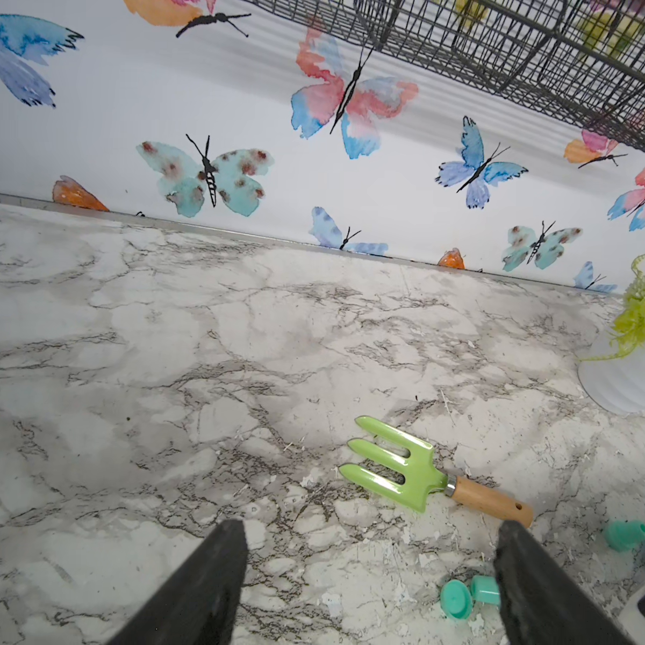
### What left-right shift would put the TCP in line with the teal cap @ (456,601)? Tell me briefly.
For the teal cap @ (456,601): 7.6 cm right.

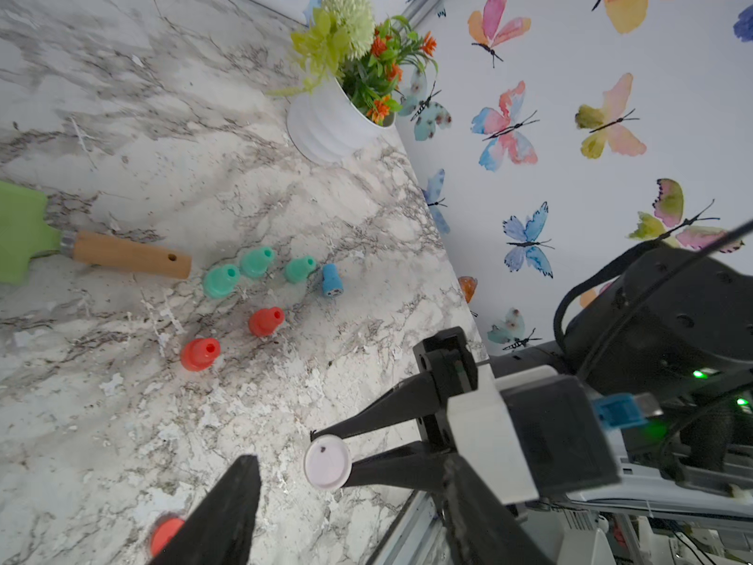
### What left-right shift would put the TCP in line with the flowerpot @ (329,128)? Tell me briefly.
For the flowerpot @ (329,128): 2.3 cm left.

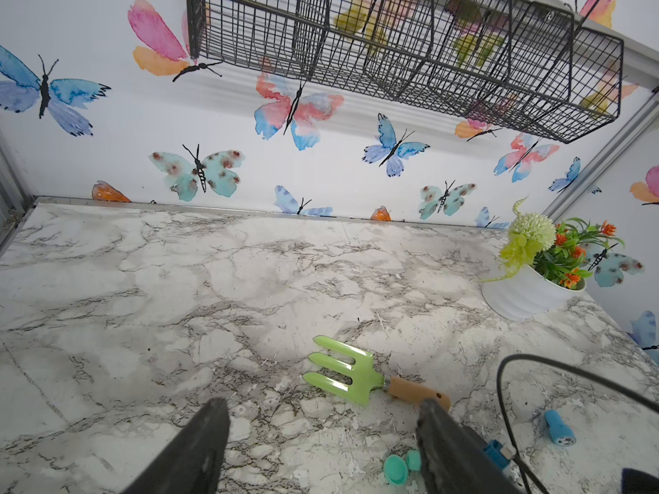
### What left-right shift would put the TCP in line with the teal cap @ (396,472)? Tell me briefly.
For the teal cap @ (396,472): 8.5 cm right.

